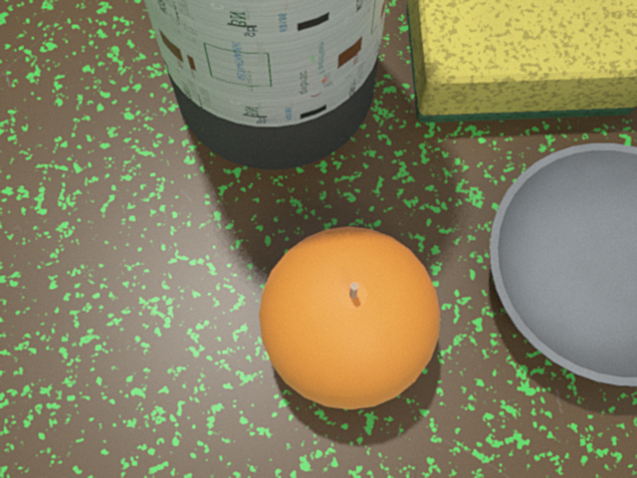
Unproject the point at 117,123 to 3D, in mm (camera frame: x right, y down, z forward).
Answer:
(-86, -50, 354)

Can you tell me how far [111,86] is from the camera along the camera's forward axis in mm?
360

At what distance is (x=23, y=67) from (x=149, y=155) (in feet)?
0.239

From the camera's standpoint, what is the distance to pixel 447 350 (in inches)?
12.69

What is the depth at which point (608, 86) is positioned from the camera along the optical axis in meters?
0.331

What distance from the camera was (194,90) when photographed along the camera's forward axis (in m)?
0.301

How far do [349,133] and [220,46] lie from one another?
0.323 ft

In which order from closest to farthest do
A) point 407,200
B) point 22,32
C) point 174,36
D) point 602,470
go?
point 174,36, point 602,470, point 407,200, point 22,32

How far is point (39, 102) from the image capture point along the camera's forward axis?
357 mm

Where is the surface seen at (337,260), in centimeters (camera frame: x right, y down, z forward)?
(0.6, 0.7, 27.3)

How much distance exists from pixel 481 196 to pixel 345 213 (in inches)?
2.25

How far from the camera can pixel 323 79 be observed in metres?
0.287

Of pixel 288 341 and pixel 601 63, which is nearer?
pixel 288 341

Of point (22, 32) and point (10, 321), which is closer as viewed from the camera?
point (10, 321)

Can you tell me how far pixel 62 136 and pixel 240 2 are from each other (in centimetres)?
14.7

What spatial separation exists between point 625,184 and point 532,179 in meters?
0.041

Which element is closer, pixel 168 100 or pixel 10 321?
pixel 10 321

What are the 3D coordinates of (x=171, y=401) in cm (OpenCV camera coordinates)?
(-5.6, 6.2, 31.5)

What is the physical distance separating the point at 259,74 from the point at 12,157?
0.135m

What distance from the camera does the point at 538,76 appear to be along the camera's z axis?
32.3cm

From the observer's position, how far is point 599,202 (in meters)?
0.337

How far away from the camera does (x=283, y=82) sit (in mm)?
280

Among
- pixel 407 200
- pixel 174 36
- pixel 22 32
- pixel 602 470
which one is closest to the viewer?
pixel 174 36
